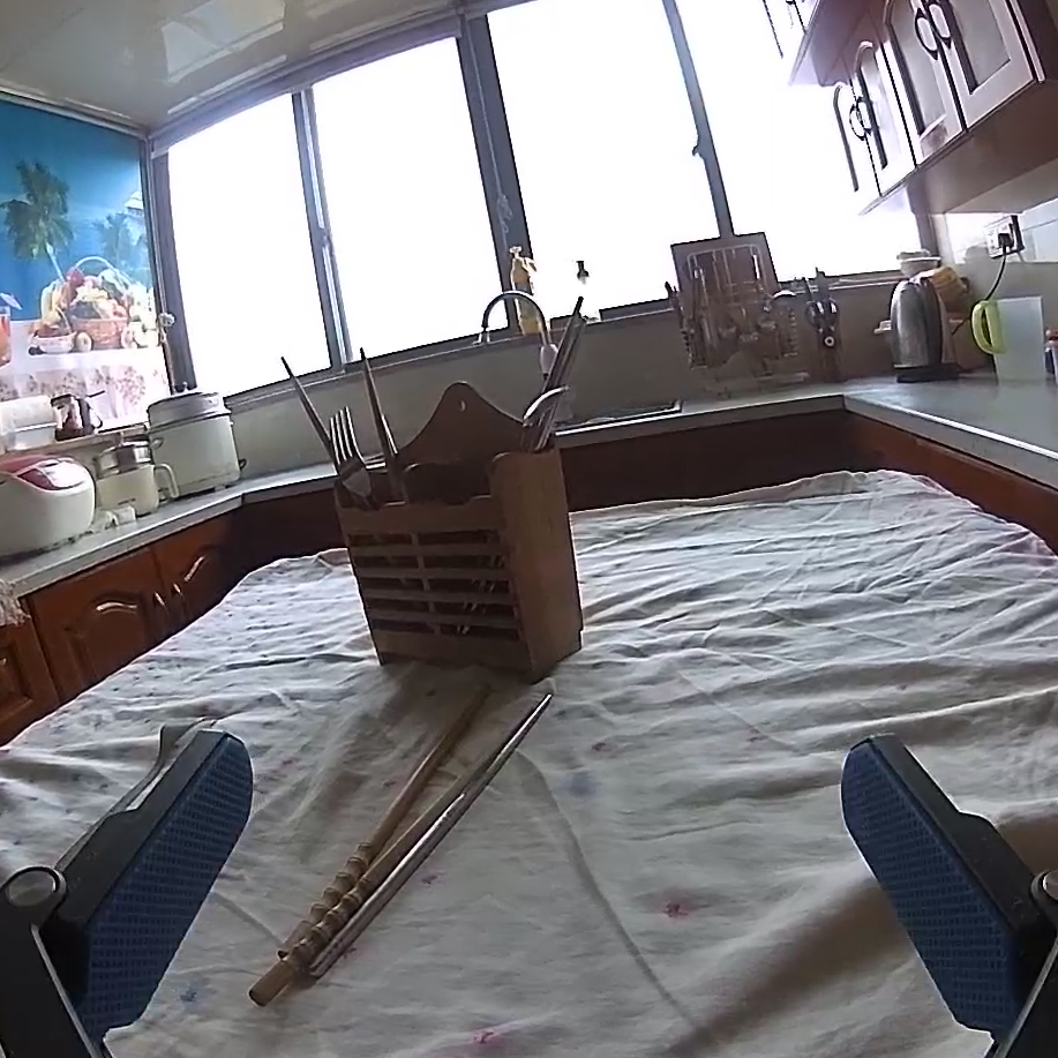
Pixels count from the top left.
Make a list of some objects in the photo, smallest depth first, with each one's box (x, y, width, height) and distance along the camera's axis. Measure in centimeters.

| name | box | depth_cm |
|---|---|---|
| chopstick | [249, 693, 302, 313] | 20.6 |
| wooden utensil holder | [337, 450, 246, 230] | 42.9 |
| metal fork | [328, 408, 46, 100] | 48.4 |
| wooden cabinet | [30, 549, 142, 151] | 115.0 |
| electric kettle | [888, 275, 71, 107] | 134.1 |
| wooden cabinet | [849, 23, 66, 169] | 138.3 |
| wooden cabinet | [151, 516, 96, 113] | 148.7 |
| wooden cabinet | [832, 63, 47, 149] | 168.8 |
| white rice cooker | [148, 391, 94, 107] | 189.1 |

